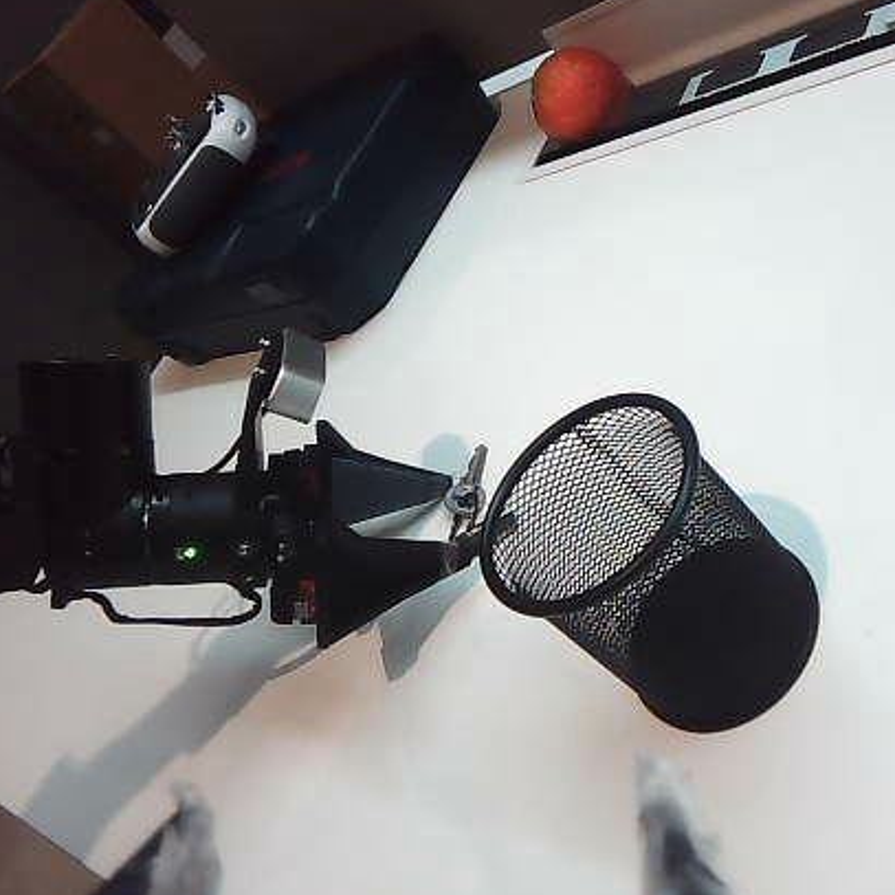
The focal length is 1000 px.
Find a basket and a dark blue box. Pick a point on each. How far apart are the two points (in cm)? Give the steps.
Basket: pixel (652, 561), depth ≈ 31.3 cm
Dark blue box: pixel (324, 190), depth ≈ 78.6 cm
Offset across the image ≈ 30.1 cm
Depth offset = 78.6 - 31.3 = 47.3 cm
Straight-line distance = sqrt(offset across the image^2 + depth offset^2) = sqrt(30.1^2 + 47.3^2) = 56.1 cm
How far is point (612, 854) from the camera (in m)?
0.371
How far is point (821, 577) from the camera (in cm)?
38.6
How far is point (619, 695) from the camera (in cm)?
41.3
